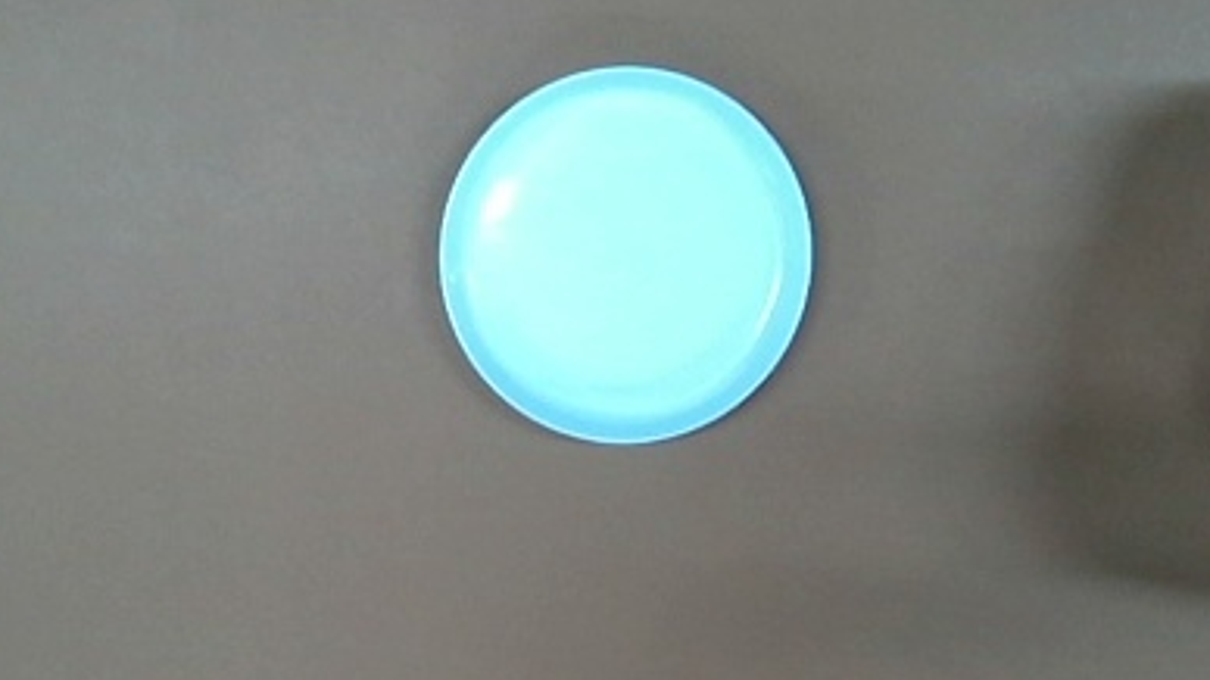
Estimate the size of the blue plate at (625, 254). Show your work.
Real span ≈ 18.7 cm
Edge pixels: (625, 67), (625, 444)
Span in pixels = 444 - 67 = 377 px
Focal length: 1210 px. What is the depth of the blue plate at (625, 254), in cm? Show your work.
Distance = focal length × real span / span in pixels = 1210 × 18.7 / 377 = 60.0 cm
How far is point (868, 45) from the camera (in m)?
0.60
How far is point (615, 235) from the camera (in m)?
0.61
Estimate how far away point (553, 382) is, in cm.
62.7
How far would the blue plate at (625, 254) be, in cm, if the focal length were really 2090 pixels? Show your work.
Distance = focal length × real span / span in pixels = 2090 × 18.7 / 377 = 103.7 cm
